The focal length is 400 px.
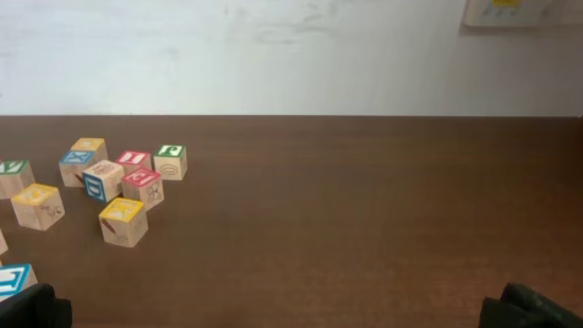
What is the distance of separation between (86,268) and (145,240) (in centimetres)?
5.5

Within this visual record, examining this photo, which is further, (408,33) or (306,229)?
(408,33)

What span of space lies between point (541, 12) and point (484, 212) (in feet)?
1.121

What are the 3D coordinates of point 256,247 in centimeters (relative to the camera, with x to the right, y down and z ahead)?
(-3.3, 7.6, 36.0)

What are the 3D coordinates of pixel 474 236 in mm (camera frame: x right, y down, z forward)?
(174, 70, 398)

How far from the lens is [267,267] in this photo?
0.340m

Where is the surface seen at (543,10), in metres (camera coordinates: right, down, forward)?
(0.352, -0.217, 0.591)

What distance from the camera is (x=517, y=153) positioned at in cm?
56.4

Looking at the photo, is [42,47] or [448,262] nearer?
[448,262]

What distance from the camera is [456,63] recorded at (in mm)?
626

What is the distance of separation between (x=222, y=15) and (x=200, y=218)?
30.3cm

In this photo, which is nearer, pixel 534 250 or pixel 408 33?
pixel 534 250

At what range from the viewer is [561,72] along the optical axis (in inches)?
25.78

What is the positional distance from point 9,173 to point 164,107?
25.9 cm

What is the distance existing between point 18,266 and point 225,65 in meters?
0.393

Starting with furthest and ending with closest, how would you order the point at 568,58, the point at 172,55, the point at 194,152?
the point at 568,58
the point at 172,55
the point at 194,152

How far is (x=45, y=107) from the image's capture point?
0.577 metres

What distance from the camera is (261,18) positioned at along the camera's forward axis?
0.555 meters

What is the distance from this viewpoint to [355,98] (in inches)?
24.99

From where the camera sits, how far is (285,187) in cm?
45.1

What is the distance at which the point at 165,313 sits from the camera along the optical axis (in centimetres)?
28.9

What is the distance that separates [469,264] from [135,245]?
297 mm

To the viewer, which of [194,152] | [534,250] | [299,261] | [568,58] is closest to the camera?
[299,261]
